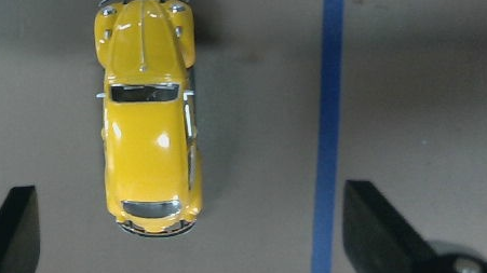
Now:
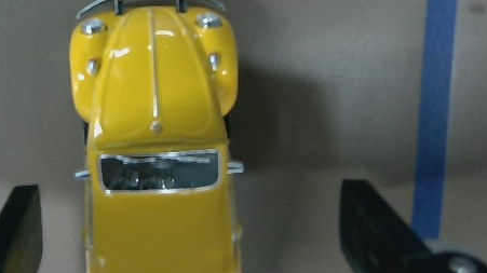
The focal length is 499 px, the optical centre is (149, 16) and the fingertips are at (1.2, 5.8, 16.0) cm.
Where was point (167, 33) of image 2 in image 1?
[151, 15]
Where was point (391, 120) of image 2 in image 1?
[302, 71]
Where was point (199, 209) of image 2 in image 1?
[165, 113]
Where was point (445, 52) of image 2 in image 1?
[337, 28]
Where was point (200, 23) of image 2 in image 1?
[171, 9]
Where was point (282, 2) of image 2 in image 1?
out of view
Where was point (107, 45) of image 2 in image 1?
[115, 22]
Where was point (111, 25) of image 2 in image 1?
[119, 10]
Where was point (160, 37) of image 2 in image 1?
[146, 17]
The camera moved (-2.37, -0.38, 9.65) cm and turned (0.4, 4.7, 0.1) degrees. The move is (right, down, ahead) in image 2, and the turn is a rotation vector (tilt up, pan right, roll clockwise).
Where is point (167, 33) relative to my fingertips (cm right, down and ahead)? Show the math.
Same point in image 1: (151, 15)
Lens distortion: small
With the camera's turn undone = (151, 15) rotated by (-0.4, -4.7, -0.1) degrees = (110, 19)
Disparity in x = 110 - 167 = -57 px
Pixels from centre = 110 - 149 = -39 px
Depth = (focal length · move right - pixels from centre · move ahead) / disparity = (499 · (-2.37) - (-39) · 9.65) / (-57) = (-1182.63 - (-376.35)) / (-57) = -806.28 / (-57) = 14.1 cm
Right of the camera = (x - centre x) · depth / focal length = (167 - 149) · 14.1 / 499 = 0.5 cm
Down from the camera = (y - centre y) · depth / focal length = (33 - 16) · 14.1 / 499 = 0.5 cm
Offset = (right, down, depth) - fingertips = (0.5, 0.5, 14.1) - (1.2, 5.8, 16.0) = (-0.7, -5.3, -1.9) cm
Between the fingers? no
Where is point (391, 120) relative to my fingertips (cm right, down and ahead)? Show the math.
Same point in image 1: (302, 71)
Lens distortion: small
With the camera's turn undone = (302, 71) rotated by (-0.4, -4.7, -0.1) degrees = (258, 73)
Disparity in x = 258 - 391 = -133 px
Pixels from centre = 258 - 149 = 109 px
Depth = (focal length · move right - pixels from centre · move ahead) / disparity = (499 · (-2.37) - 109 · 9.65) / (-133) = (-1182.63 - 1051.85) / (-133) = -2234.48 / (-133) = 16.8 cm
Right of the camera = (x - centre x) · depth / focal length = (391 - 149) · 16.8 / 499 = 8.1 cm
Down from the camera = (y - centre y) · depth / focal length = (120 - 16) · 16.8 / 499 = 3.5 cm
Offset = (right, down, depth) - fingertips = (8.1, 3.5, 16.8) - (1.2, 5.8, 16.0) = (6.9, -2.3, 0.8) cm
Between the fingers? no
